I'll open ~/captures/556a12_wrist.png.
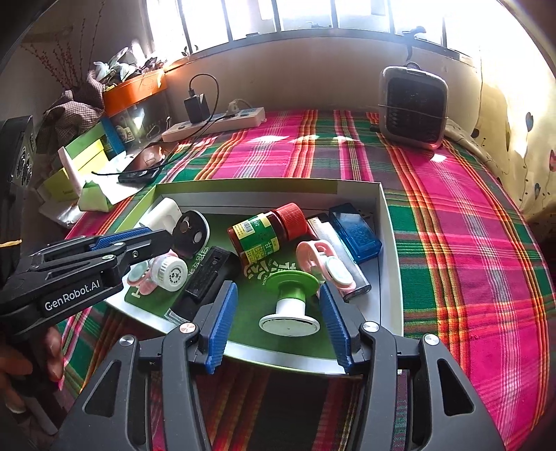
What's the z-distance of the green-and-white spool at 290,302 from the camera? 114 mm
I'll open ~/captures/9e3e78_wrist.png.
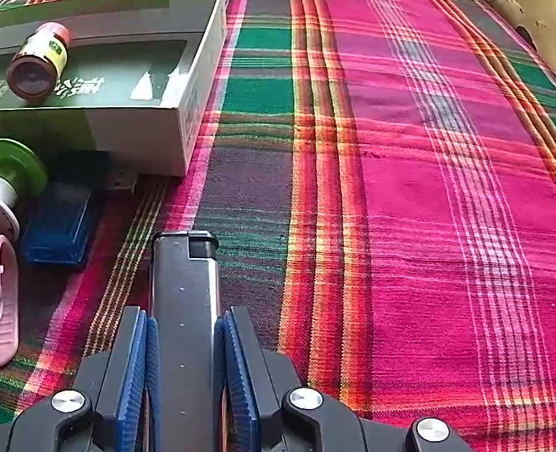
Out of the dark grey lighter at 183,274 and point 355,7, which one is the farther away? Point 355,7
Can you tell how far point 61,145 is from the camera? 160 mm
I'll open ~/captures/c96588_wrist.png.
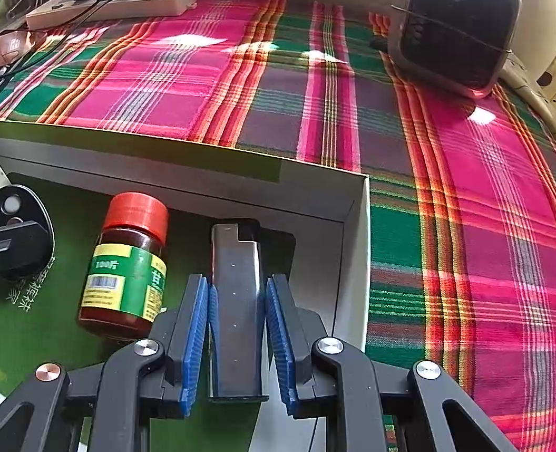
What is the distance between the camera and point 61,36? 284 mm
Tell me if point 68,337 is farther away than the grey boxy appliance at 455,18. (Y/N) N
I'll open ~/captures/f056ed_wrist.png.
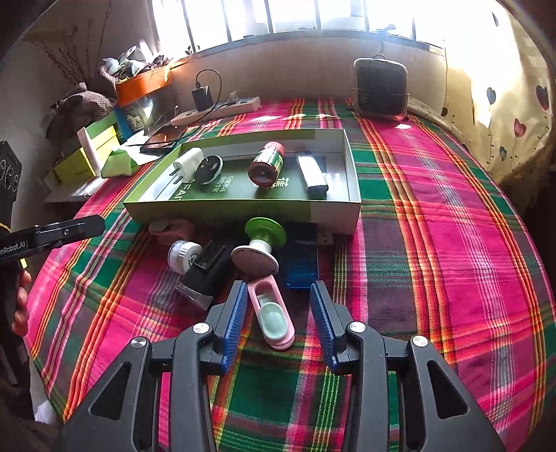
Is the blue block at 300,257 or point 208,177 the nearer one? The blue block at 300,257
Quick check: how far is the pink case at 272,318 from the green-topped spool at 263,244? 52 mm
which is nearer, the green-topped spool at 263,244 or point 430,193 The green-topped spool at 263,244
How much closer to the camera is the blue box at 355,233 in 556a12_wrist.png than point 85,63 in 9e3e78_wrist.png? 84 mm
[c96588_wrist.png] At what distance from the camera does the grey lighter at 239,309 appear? 116 mm
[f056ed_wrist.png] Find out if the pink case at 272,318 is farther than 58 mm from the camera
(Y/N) Y
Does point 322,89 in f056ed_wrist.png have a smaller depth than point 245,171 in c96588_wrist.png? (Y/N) N
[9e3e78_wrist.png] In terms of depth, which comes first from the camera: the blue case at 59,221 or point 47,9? The blue case at 59,221
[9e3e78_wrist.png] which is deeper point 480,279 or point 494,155 Point 494,155
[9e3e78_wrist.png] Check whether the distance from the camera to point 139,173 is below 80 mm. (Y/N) N
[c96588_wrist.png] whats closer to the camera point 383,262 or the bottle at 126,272 The bottle at 126,272
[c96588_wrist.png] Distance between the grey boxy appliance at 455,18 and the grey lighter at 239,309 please 283 mm
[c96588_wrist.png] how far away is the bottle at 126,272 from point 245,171 69 mm
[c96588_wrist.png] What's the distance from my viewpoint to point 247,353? 110 mm
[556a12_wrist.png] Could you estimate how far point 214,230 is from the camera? 201 mm
